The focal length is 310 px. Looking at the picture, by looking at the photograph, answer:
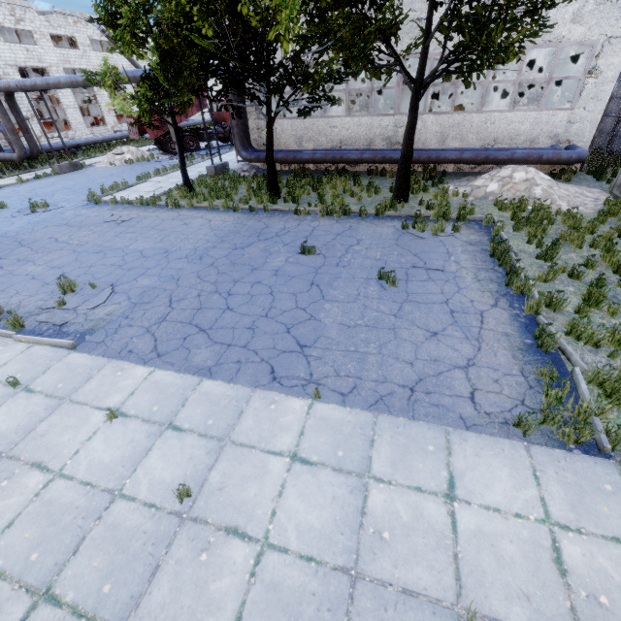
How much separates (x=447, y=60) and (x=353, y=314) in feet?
33.5

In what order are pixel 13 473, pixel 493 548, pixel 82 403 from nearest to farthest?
1. pixel 493 548
2. pixel 13 473
3. pixel 82 403

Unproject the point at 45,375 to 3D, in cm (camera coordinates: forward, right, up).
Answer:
(567, -485, -120)

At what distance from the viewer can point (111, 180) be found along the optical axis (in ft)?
63.3

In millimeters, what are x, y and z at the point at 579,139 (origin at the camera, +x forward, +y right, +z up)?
(14961, 12974, 8252)

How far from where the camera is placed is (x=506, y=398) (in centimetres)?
481

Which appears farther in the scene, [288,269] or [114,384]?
[288,269]

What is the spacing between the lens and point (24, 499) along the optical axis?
3.91 metres

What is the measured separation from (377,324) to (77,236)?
11701mm

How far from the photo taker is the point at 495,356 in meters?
5.49

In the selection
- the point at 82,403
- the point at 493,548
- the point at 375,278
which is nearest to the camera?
the point at 493,548

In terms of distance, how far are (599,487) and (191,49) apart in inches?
585

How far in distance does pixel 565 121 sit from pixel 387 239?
1263 centimetres

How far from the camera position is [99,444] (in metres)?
4.48

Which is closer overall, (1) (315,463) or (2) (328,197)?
(1) (315,463)

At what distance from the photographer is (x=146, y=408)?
4.98 m

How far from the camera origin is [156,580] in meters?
3.19

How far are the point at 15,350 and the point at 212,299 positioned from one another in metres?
3.96

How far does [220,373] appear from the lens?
5527 millimetres

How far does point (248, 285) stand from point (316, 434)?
4.60m

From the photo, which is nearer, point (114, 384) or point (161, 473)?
point (161, 473)

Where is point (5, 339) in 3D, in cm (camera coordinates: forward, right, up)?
(663, -651, -61)

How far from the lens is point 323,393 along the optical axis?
505 cm
